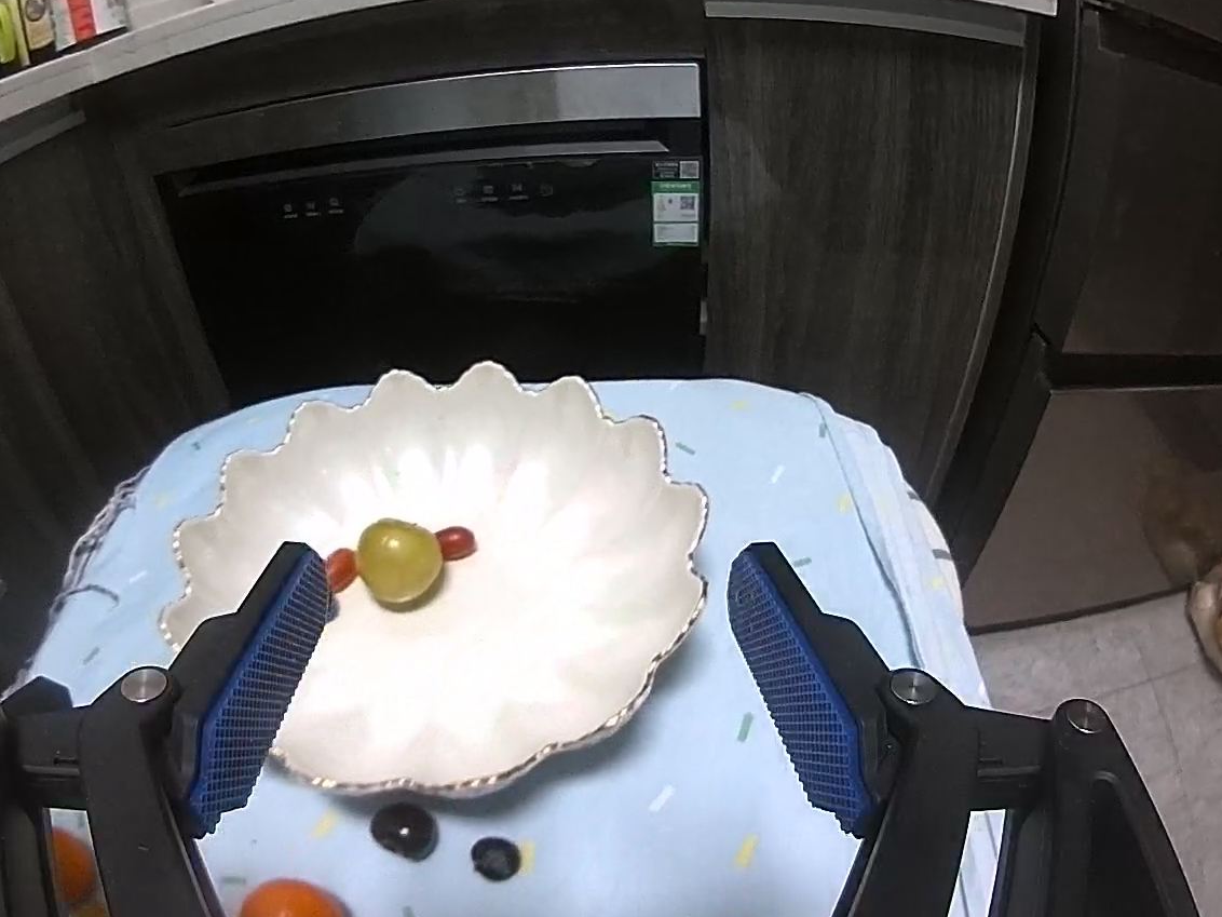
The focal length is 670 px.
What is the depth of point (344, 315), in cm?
70.0
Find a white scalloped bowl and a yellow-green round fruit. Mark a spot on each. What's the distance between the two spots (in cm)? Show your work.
White scalloped bowl: pixel (539, 644), depth ≈ 31.8 cm
Yellow-green round fruit: pixel (401, 561), depth ≈ 32.9 cm
Gap across the image ≈ 8.2 cm
Depth gap = 32.9 − 31.8 = 1.1 cm
Straight-line distance = √(gap across the image² + depth gap²) = √(8.2² + 1.1²) = 8.3 cm
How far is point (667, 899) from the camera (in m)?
0.203
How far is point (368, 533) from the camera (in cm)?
33.7
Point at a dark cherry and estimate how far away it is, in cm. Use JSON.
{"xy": [407, 830], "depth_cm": 22.7}
